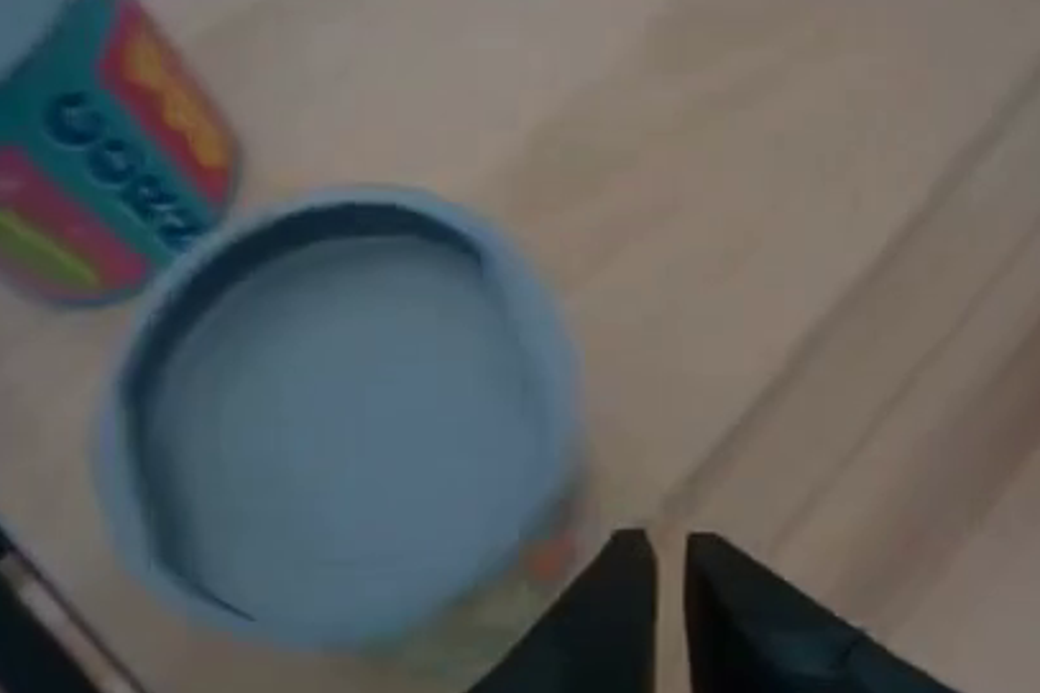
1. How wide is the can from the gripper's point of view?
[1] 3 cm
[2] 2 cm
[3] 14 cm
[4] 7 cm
[4] 7 cm
